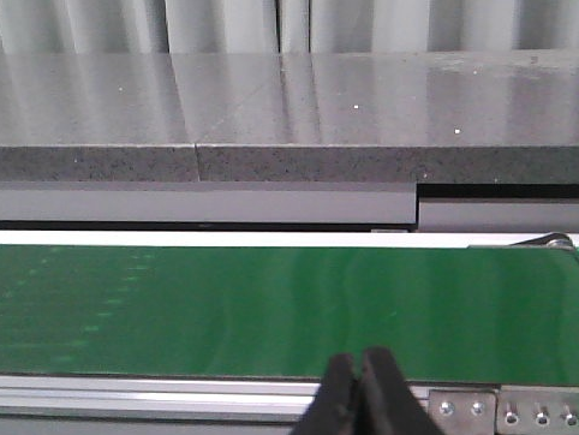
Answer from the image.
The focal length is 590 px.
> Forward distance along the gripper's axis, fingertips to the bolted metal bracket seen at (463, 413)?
Around 14.8 centimetres.
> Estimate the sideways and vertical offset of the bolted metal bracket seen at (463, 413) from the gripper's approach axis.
Right 5.0 centimetres, then down 11.6 centimetres.
